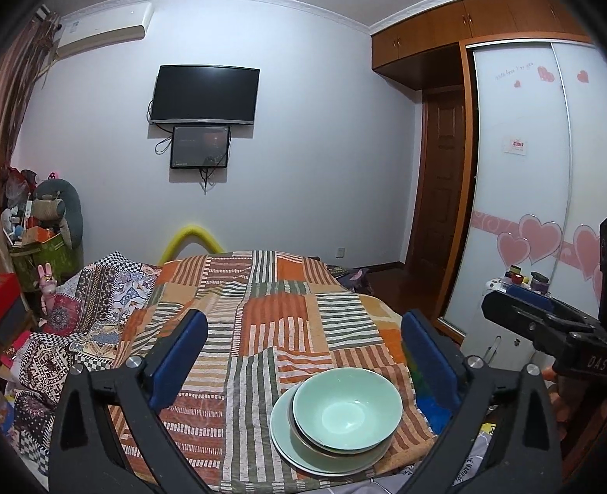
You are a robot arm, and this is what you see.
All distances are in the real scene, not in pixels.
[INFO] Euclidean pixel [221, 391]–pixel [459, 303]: 150 cm
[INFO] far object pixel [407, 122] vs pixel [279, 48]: pixel [407, 122]
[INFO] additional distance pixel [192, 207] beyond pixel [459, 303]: 25 cm
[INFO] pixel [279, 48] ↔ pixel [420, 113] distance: 160 cm
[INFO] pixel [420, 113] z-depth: 204 cm
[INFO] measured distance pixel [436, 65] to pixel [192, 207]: 223 cm
